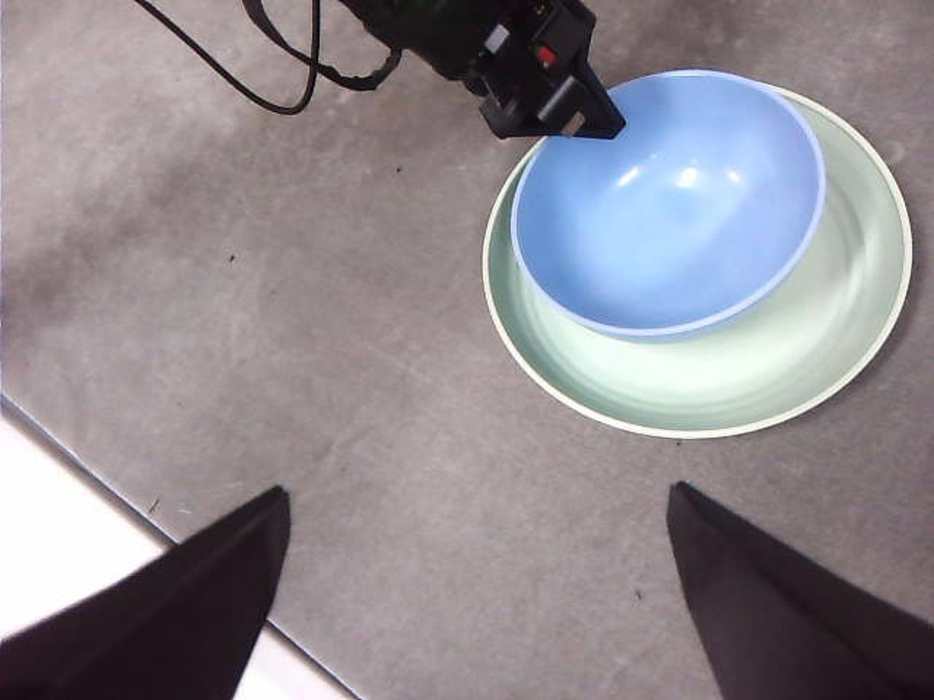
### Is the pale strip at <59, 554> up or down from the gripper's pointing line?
down

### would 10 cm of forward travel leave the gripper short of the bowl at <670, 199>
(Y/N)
Y.

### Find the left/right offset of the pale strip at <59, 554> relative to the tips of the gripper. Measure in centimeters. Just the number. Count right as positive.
-23.7

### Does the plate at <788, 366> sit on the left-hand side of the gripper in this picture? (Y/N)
N.

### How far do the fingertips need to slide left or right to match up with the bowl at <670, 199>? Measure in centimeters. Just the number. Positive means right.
+10.2

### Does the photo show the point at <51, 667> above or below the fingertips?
Below.

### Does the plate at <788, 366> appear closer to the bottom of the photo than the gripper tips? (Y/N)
N.

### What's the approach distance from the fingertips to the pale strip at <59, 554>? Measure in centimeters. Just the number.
20.2

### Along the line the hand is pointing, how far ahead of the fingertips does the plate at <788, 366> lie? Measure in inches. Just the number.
7.2

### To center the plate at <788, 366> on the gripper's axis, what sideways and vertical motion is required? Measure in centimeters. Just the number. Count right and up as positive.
+14.5, -4.8

